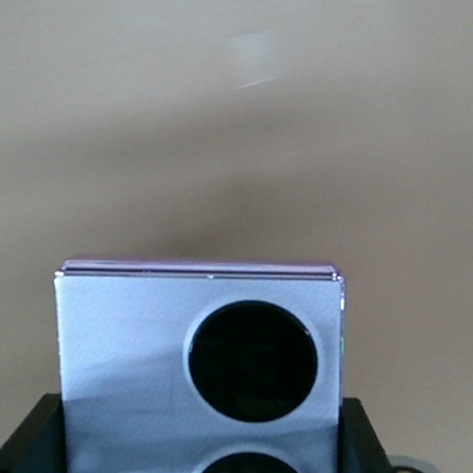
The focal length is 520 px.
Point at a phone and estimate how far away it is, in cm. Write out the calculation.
Location: (200, 333)
Endpoints: (62, 396), (341, 396)
Span in pixels = 341 - 62 = 279 px
True span: about 7.1 cm
Distance from the camera = focal length * true span / span in pixels = 520 * 7.1 / 279 = 13.2 cm
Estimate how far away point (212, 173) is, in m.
0.34
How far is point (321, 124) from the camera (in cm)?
33.5
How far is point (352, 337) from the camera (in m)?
0.38
